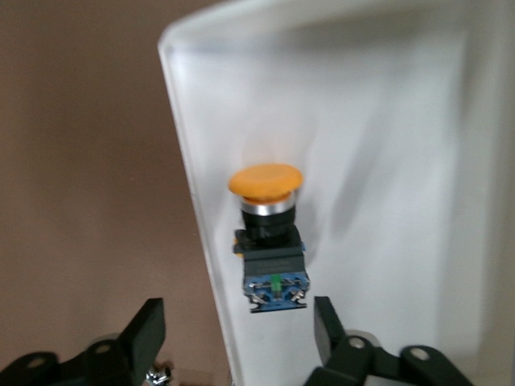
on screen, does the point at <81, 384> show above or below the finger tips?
below
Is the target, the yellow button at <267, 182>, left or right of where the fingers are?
right
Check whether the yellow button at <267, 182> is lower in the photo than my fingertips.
no
